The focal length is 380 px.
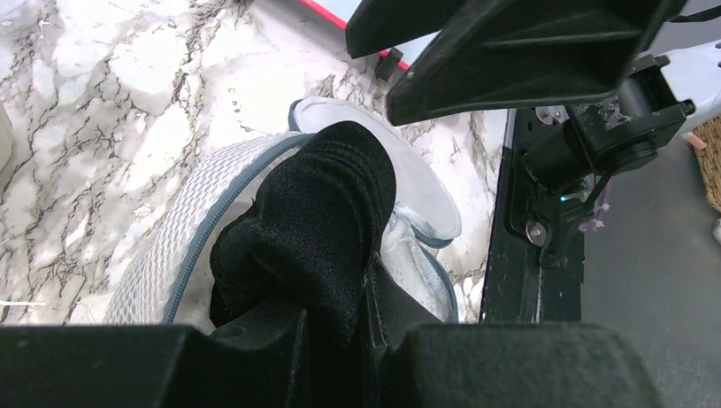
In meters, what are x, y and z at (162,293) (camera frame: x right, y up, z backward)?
(-0.069, -0.031, -0.134)

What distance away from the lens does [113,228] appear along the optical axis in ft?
0.778

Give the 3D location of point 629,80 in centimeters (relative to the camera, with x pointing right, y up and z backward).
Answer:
(23.2, 10.7, -32.6)

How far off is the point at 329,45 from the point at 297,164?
0.305 meters

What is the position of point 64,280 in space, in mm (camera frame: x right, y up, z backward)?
(-168, -43, -216)

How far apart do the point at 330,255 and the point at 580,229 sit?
0.432 m

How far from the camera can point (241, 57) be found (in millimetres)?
330

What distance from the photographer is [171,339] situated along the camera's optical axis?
3.3 centimetres

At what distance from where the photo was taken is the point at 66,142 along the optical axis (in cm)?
24.5

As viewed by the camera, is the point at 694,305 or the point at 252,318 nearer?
the point at 252,318

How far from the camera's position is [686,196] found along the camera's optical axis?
59.7 cm

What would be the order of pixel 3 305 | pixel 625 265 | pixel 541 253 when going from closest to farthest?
pixel 3 305 → pixel 541 253 → pixel 625 265

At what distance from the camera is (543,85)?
0.135m

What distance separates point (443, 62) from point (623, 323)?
0.432 m

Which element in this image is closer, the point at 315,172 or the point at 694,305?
the point at 315,172

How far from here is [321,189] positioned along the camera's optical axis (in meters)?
0.109

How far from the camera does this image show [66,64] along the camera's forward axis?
0.865ft

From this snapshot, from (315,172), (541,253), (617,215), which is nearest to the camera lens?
(315,172)

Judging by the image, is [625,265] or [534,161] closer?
[534,161]

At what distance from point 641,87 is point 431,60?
0.302 meters

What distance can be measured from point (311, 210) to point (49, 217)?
208 millimetres

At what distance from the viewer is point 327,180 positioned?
11.1 centimetres

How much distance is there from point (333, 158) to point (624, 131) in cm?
31.3
